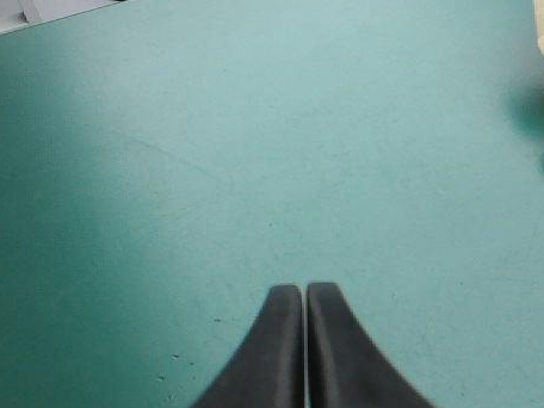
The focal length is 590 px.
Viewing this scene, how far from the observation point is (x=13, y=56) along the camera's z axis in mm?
571

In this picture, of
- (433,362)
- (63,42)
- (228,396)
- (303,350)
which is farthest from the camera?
(63,42)

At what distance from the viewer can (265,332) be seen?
3.78 inches

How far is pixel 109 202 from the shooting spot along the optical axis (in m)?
0.422

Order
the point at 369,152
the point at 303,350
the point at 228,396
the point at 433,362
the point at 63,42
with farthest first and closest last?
the point at 63,42
the point at 369,152
the point at 433,362
the point at 303,350
the point at 228,396

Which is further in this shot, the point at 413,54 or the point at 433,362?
the point at 413,54

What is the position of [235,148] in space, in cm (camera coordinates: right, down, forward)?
(-2.7, -4.2, 44.5)

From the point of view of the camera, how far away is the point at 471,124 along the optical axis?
17.08 inches

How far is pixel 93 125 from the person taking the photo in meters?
0.484

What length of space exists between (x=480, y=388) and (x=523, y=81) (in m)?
0.269

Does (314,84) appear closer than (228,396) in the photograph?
No

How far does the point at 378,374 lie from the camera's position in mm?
83

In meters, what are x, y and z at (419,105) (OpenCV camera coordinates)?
(0.116, -0.078, 0.457)

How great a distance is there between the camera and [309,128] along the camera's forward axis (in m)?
0.452

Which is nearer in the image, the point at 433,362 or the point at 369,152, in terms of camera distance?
the point at 433,362

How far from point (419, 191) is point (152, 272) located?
18.2cm

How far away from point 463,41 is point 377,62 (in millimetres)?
82

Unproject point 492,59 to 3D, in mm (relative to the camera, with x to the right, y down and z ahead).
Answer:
(186, -122, 487)

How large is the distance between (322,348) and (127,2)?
1.976 ft

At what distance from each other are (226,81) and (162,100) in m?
0.056

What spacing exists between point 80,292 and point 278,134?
0.595 ft

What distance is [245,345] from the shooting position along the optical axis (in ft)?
0.306

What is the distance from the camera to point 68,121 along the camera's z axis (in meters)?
0.491
